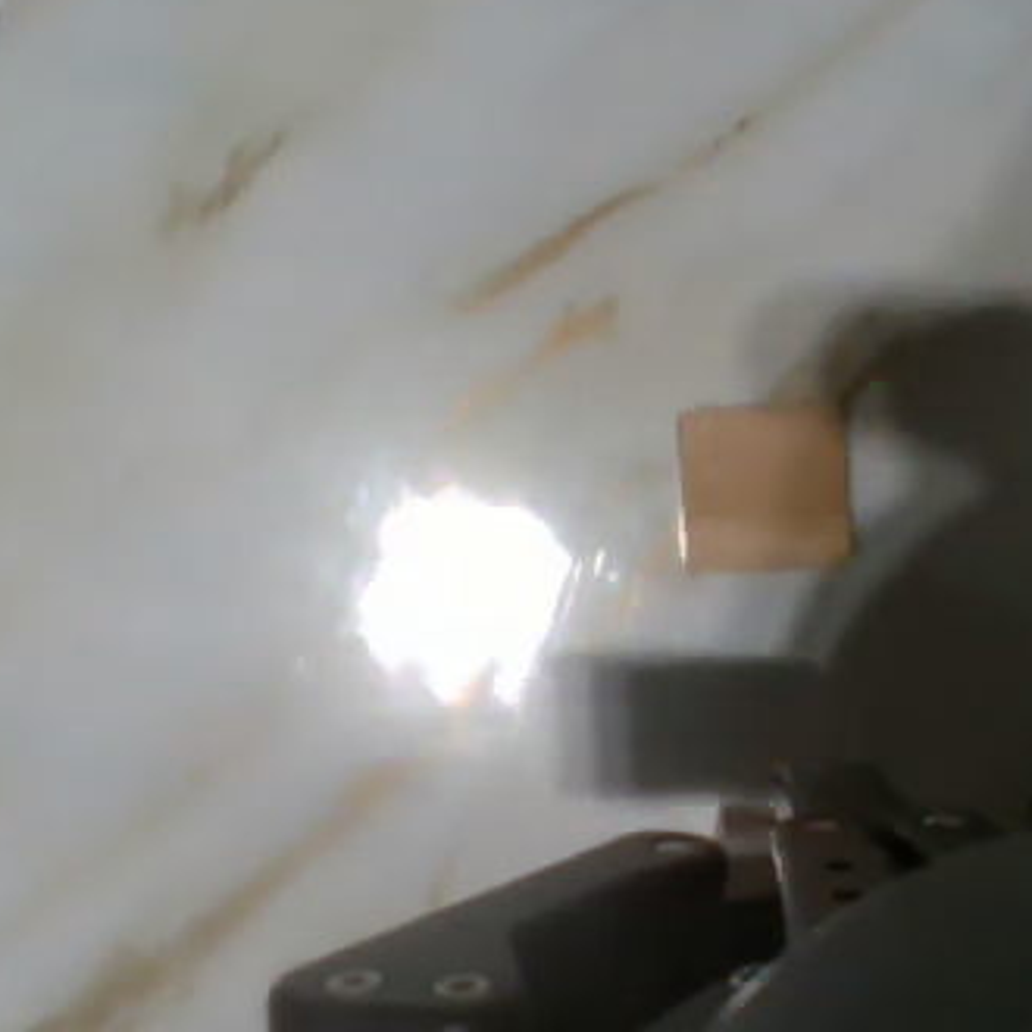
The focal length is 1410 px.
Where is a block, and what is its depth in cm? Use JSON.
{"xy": [767, 517], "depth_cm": 25.7}
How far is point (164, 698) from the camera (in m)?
0.289
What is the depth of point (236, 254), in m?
0.290
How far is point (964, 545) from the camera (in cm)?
28.4
